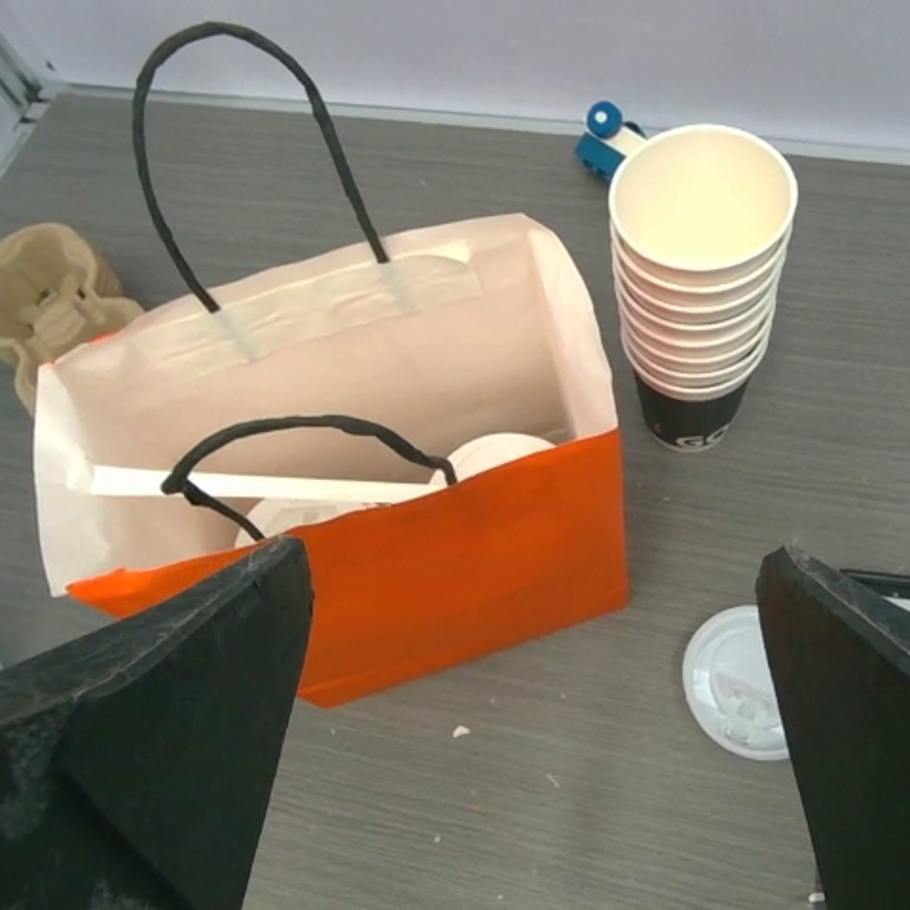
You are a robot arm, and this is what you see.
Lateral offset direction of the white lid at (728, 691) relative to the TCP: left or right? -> The answer is right.
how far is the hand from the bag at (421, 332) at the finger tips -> It measures 269 mm.
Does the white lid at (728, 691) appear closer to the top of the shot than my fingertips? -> No.
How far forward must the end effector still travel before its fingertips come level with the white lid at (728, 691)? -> 132 mm forward.
